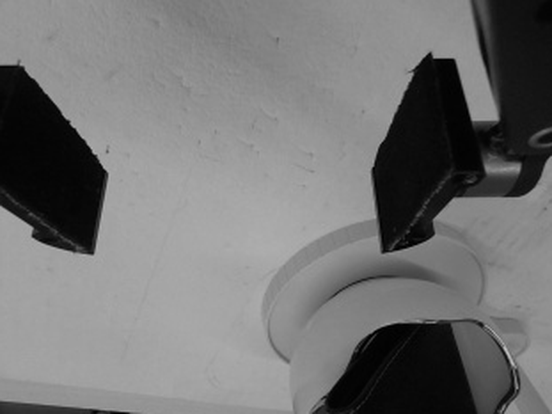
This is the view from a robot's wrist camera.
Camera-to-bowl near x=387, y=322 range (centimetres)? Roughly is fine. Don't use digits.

twenty centimetres

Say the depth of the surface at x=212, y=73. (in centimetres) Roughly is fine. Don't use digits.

eighteen centimetres

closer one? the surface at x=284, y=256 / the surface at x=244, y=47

the surface at x=244, y=47

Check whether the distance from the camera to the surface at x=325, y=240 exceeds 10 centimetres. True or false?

true

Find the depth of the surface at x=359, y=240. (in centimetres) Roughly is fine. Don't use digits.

twenty-four centimetres

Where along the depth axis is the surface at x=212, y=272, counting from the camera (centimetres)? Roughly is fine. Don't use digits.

twenty-six centimetres

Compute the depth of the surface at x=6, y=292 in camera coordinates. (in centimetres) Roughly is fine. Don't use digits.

twenty-five centimetres

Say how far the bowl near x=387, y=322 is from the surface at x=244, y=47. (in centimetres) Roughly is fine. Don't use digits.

sixteen centimetres

